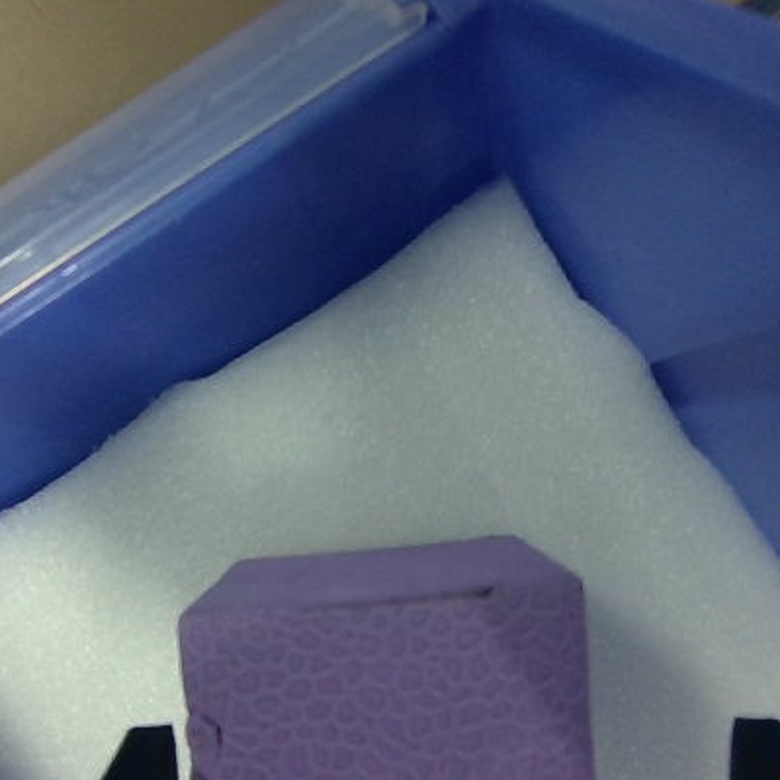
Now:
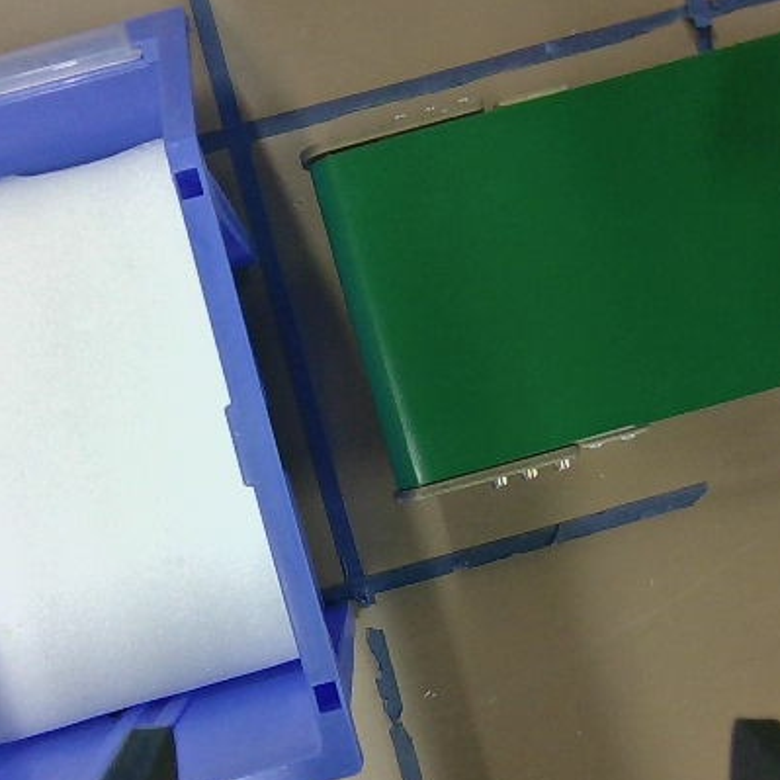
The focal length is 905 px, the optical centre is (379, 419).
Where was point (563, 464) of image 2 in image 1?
out of view
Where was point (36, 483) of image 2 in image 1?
out of view
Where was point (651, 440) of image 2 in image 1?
out of view
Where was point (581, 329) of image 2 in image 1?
out of view
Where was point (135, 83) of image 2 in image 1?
[433, 87]
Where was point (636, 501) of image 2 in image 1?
out of view
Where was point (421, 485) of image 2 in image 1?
out of view
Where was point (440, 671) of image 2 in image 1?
out of view
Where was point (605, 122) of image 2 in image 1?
out of view
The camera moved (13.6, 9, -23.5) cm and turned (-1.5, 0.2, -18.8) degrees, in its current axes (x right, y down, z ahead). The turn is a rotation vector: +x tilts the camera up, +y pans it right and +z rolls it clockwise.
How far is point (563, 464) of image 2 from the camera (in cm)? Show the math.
Same point in image 1: out of view, so can't triangulate
Depth by eye ~ 39.3 cm
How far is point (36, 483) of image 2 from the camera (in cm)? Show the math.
Same point in image 1: out of view, so can't triangulate
Depth by eye ~ 42.6 cm
